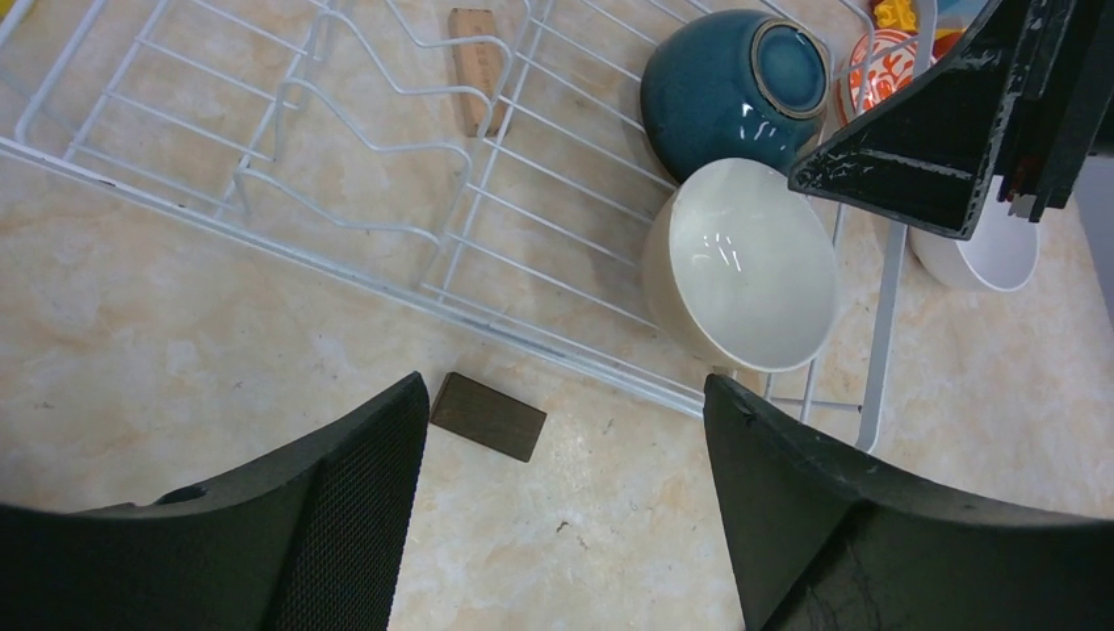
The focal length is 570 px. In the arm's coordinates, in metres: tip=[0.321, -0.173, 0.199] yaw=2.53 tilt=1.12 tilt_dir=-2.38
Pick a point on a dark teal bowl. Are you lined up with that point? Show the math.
Dark teal bowl: at (732, 95)
Going straight down, the gripper lands at: (447, 413)
Offset right in the image ≈ 0.135 m
Offset up in the image ≈ 0.174 m
Image right, in the arm's axes = (cos(yaw), sin(yaw)) = (cos(2.53), sin(2.53)) = (-0.819, 0.574)
Image up, in the arm's axes = (-sin(yaw), cos(yaw)) = (-0.574, -0.819)
Move = offset right * image right + offset up * image up = 0.135 * (-0.819, 0.574) + 0.174 * (-0.574, -0.819) = (-0.210, -0.065) m
New position = tip + move = (0.321, -0.173) + (-0.210, -0.065) = (0.111, -0.238) m
Length of the move = sqrt((-0.210)^2 + (-0.065)^2) = 0.220 m
Lined up (within 0.02 m)? 0.220 >= 0.02, so no
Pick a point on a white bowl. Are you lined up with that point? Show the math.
White bowl: at (740, 283)
Going straight down, the gripper lands at: (447, 413)
Offset right in the image ≈ 0.158 m
Offset up in the image ≈ 0.076 m
Image right, in the arm's axes = (cos(yaw), sin(yaw)) = (cos(2.53), sin(2.53)) = (-0.819, 0.574)
Image up, in the arm's axes = (-sin(yaw), cos(yaw)) = (-0.574, -0.819)
Move = offset right * image right + offset up * image up = 0.158 * (-0.819, 0.574) + 0.076 * (-0.574, -0.819) = (-0.173, 0.028) m
New position = tip + move = (0.321, -0.173) + (-0.173, 0.028) = (0.148, -0.145) m
Length of the move = sqrt((-0.173)^2 + 0.028^2) = 0.175 m
Lined up (within 0.02 m)? 0.175 >= 0.02, so no
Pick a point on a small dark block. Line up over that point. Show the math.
Small dark block: at (477, 413)
Going straight down, the gripper lands at: (447, 413)
Offset right in the image ≈ 0.016 m
Offset up in the image ≈ 0.000 m
Image right, in the arm's axes = (cos(yaw), sin(yaw)) = (cos(2.53), sin(2.53)) = (-0.819, 0.574)
Image up, in the arm's axes = (-sin(yaw), cos(yaw)) = (-0.574, -0.819)
Move = offset right * image right + offset up * image up = 0.016 * (-0.819, 0.574) + 0.000 * (-0.574, -0.819) = (-0.013, 0.009) m
New position = tip + move = (0.321, -0.173) + (-0.013, 0.009) = (0.308, -0.164) m
Length of the move = sqrt((-0.013)^2 + 0.009^2) = 0.016 m
Lined up before moving (within 0.02 m)? 0.016 < 0.02, so yes
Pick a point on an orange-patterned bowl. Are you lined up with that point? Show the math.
Orange-patterned bowl: at (891, 66)
Going straight down, the gripper lands at: (447, 413)
Offset right in the image ≈ 0.328 m
Offset up in the image ≈ 0.273 m
Image right, in the arm's axes = (cos(yaw), sin(yaw)) = (cos(2.53), sin(2.53)) = (-0.819, 0.574)
Image up, in the arm's axes = (-sin(yaw), cos(yaw)) = (-0.574, -0.819)
Move = offset right * image right + offset up * image up = 0.328 * (-0.819, 0.574) + 0.273 * (-0.574, -0.819) = (-0.425, -0.035) m
New position = tip + move = (0.321, -0.173) + (-0.425, -0.035) = (-0.104, -0.208) m
Length of the move = sqrt((-0.425)^2 + (-0.035)^2) = 0.426 m
Lined up (within 0.02 m)? 0.426 >= 0.02, so no
